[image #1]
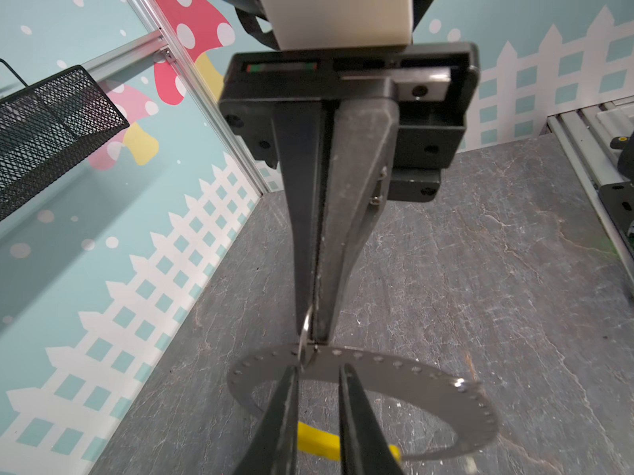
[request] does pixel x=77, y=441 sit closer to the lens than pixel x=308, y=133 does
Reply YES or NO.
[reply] NO
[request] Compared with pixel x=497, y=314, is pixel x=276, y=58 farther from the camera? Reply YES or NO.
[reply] NO
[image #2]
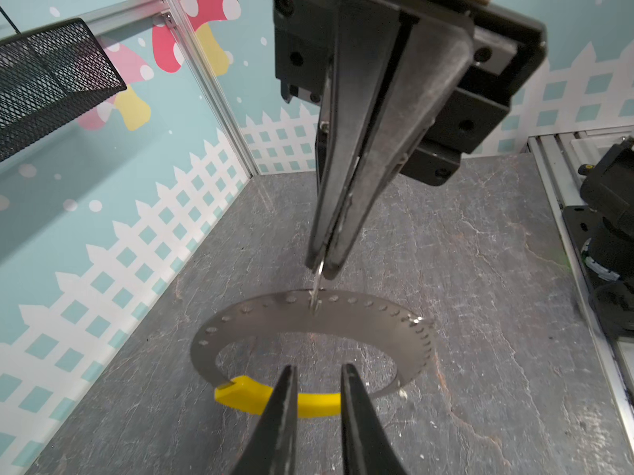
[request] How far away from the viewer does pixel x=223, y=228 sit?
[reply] 68.0 centimetres
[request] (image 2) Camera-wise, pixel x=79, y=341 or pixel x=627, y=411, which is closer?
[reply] Pixel x=627, y=411
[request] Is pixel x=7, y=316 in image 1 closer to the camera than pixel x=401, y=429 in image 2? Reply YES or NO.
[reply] NO
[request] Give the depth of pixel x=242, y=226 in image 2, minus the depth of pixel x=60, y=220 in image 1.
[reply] 20.8 centimetres
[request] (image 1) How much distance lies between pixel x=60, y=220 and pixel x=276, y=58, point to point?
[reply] 54.5 centimetres
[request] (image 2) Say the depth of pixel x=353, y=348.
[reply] 37.4 centimetres
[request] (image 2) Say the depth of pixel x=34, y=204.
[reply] 42.9 centimetres
